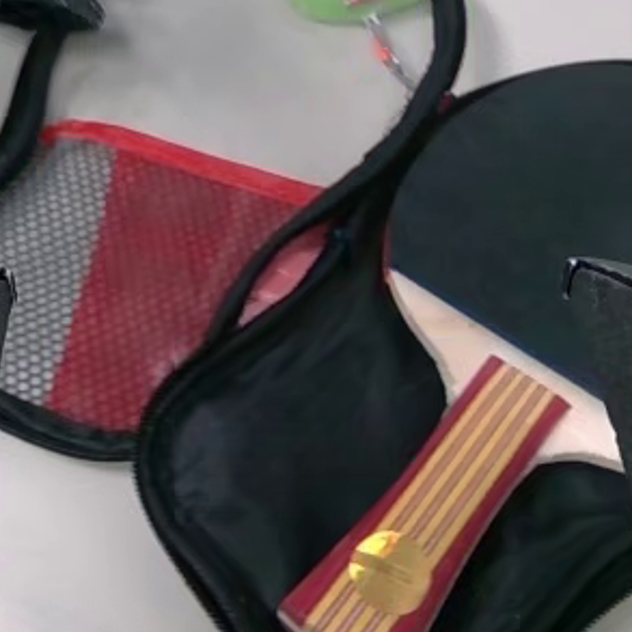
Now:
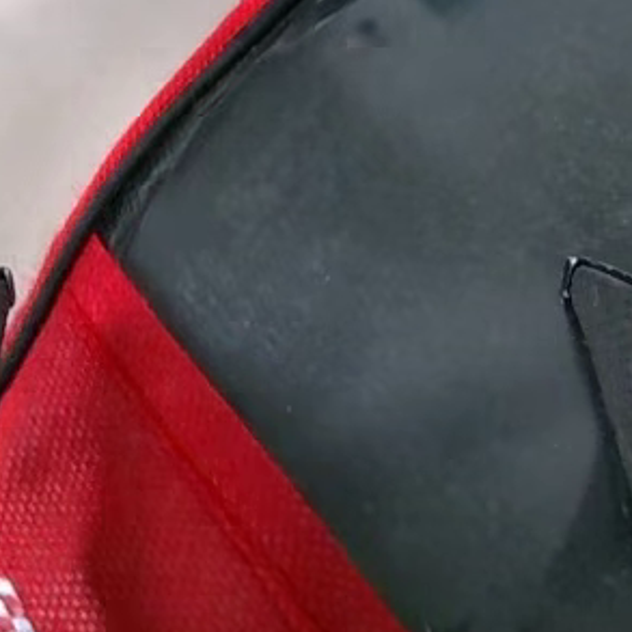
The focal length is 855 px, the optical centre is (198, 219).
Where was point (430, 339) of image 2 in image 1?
hidden
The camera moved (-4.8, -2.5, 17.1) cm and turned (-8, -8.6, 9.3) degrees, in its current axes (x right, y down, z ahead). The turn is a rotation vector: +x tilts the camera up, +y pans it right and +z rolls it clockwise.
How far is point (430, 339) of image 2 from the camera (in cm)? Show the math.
Same point in image 1: hidden, so can't triangulate
Estimated depth ~ 10.8 cm
